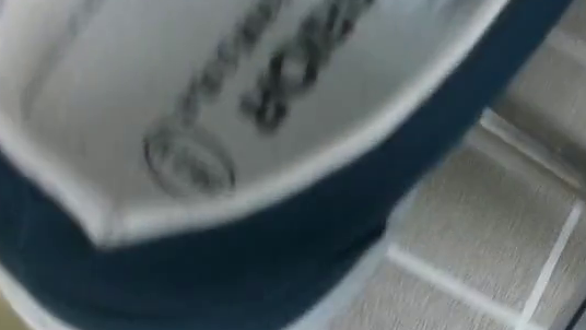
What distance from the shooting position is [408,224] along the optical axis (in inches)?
11.40

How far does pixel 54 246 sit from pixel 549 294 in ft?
0.592

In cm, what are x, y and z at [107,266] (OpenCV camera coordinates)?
(-2.6, 1.4, 14.3)

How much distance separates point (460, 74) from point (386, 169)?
20mm

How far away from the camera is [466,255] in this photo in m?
0.288

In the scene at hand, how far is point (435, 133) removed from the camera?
6.08 inches

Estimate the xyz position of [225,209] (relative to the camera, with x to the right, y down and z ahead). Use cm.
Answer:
(-1.0, 0.6, 14.3)

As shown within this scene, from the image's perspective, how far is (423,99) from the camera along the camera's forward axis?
5.93 inches

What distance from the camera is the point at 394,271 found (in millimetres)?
285

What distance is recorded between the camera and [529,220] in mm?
291

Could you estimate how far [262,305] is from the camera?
0.155m

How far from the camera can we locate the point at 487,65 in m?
0.158

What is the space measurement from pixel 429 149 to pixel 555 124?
157 mm

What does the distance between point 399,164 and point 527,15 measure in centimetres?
3.4
